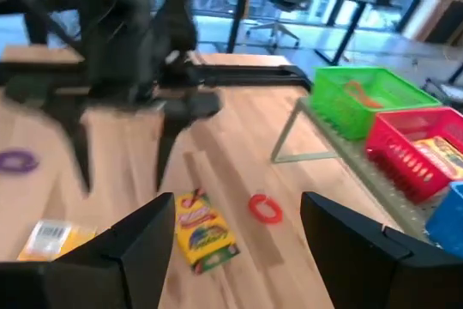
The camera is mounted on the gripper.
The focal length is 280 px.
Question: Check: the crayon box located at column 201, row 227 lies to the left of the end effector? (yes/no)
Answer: yes

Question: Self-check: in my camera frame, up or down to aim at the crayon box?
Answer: down

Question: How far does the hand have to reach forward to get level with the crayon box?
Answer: 22.1cm

